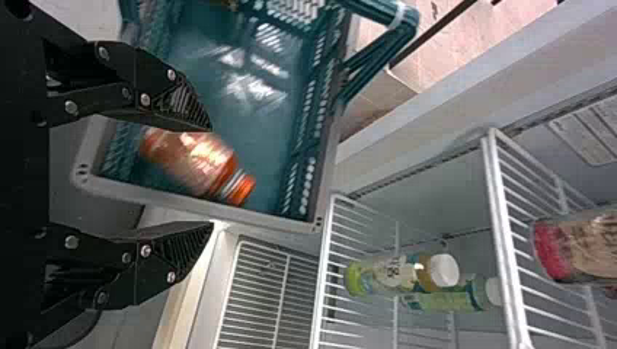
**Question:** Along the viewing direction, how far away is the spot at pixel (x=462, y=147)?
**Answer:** Around 16.1 inches.

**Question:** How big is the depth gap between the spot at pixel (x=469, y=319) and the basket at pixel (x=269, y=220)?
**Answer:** My estimate is 14.2 inches.

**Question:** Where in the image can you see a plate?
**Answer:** I can't tell, because I don't see any plate.

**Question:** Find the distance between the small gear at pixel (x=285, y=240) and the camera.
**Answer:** I can't tell, because I don't see any small gear.

